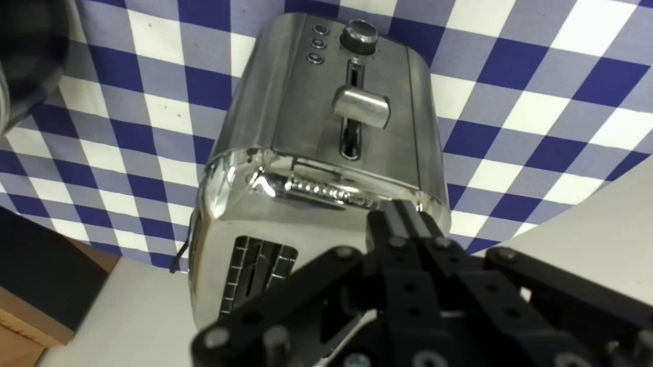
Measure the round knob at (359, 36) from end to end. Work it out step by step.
True size ≈ 2.4 cm
Opposite edges: (343, 29), (375, 44)
Size in the image = sqrt((375 - 343)^2 + (44 - 29)^2) = 35 px
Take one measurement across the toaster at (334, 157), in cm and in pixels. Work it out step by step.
True size ≈ 14.4 cm
Opposite edges: (203, 176), (439, 143)
Size in the image = sqrt((439 - 203)^2 + (176 - 143)^2) = 238 px
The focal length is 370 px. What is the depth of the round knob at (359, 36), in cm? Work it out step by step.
Distance = focal length * true size / size in the image = 370 * 2.4 / 35 = 25.4 cm
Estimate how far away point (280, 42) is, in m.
0.256
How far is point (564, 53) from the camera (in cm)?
30.7
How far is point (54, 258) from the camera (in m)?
0.840
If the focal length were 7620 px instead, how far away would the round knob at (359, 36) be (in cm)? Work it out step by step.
Distance = focal length * true size / size in the image = 7620 * 2.4 / 35 = 522.5 cm
